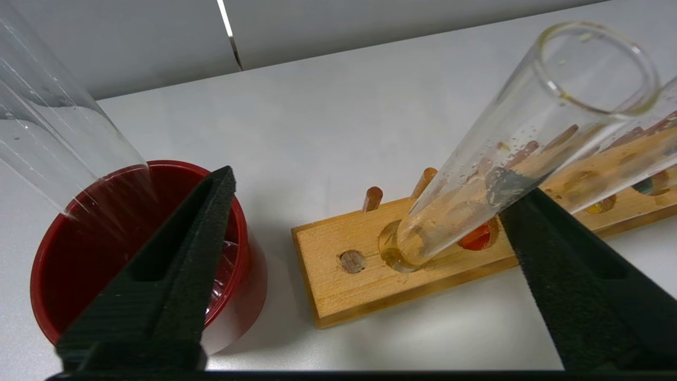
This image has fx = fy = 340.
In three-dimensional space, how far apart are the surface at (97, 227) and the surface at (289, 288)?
11.1 centimeters
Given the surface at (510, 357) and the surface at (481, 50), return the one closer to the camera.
the surface at (510, 357)
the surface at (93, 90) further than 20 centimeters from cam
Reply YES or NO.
YES
